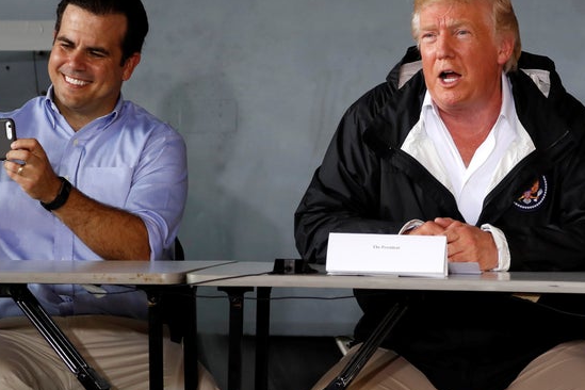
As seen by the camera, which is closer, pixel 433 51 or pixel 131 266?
pixel 131 266

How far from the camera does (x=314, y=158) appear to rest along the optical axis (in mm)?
9500

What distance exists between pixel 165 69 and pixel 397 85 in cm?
314

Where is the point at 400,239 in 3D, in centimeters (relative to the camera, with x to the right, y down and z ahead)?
(25, 10, 488)

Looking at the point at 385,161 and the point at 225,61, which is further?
the point at 225,61

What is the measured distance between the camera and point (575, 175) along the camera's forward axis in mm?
6101

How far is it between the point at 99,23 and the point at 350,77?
2.79m

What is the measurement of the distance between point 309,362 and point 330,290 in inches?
16.4

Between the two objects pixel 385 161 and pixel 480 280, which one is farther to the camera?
pixel 385 161

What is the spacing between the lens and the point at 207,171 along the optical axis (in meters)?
9.51

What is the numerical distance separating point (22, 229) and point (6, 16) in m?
3.54

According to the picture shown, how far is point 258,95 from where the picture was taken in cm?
950

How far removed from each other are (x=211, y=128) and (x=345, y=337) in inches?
45.8

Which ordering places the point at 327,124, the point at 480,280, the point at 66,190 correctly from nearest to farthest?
the point at 480,280 < the point at 66,190 < the point at 327,124

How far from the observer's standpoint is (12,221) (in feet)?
21.1

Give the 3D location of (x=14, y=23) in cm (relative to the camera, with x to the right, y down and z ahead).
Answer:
(-128, -79, 968)

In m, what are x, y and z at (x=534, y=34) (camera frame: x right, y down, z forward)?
(1.07, -0.71, 9.26)

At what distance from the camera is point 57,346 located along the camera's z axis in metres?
5.32

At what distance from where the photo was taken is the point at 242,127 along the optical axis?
949 centimetres

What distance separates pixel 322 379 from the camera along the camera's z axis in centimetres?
551

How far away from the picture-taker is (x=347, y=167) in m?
6.29

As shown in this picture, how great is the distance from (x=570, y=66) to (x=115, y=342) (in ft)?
12.5

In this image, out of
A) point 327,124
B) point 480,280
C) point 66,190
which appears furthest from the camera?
point 327,124
